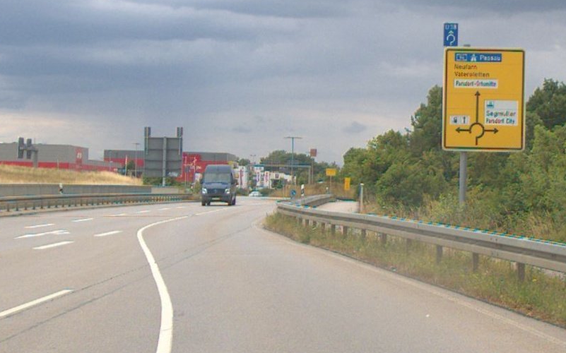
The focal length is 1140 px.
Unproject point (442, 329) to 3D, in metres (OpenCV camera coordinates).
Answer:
(1.65, 1.51, 11.77)

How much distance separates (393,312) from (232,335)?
8.77 ft

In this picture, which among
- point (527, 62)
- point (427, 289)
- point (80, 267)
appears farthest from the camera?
point (527, 62)

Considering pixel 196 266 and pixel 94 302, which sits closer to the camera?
pixel 94 302

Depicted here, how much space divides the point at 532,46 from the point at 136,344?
76.7 ft

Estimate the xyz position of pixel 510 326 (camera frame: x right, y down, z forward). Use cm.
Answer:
(239, 150, 1194)

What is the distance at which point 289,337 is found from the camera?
11181 mm

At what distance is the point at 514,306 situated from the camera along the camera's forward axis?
13.8 metres

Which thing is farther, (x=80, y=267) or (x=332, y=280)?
(x=80, y=267)

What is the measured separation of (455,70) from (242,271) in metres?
15.0

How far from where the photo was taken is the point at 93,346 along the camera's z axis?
1046 centimetres

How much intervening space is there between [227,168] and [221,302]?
203 ft

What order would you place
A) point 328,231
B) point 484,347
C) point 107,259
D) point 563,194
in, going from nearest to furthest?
point 484,347
point 107,259
point 563,194
point 328,231

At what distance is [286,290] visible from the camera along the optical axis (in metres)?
15.8

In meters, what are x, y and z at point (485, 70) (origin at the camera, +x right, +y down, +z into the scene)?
(5.73, -2.85, 32.21)

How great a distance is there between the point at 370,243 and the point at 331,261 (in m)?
4.04

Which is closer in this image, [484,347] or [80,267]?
[484,347]

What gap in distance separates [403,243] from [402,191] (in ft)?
47.3

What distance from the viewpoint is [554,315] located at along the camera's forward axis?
12797mm

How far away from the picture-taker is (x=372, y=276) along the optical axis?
18.0m

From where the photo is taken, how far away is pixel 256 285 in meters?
16.5

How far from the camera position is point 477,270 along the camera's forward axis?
57.5 ft

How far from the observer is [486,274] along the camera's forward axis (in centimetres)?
1706
